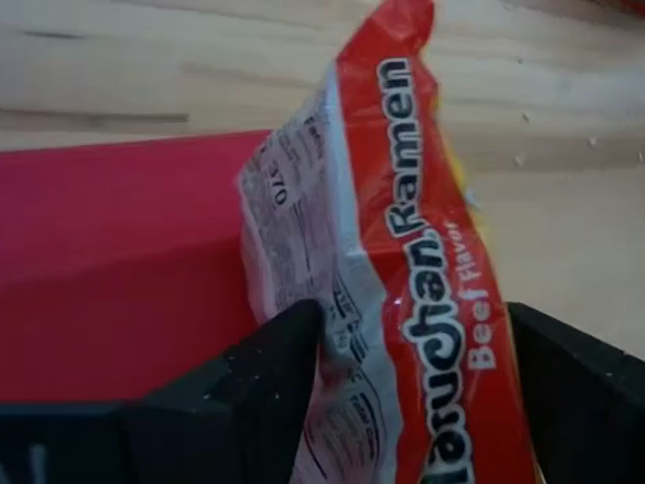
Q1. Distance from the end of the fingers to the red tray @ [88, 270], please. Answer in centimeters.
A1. Estimated at 12.3 cm.

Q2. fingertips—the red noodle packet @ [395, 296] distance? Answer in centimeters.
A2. Looks like 2.9 cm.

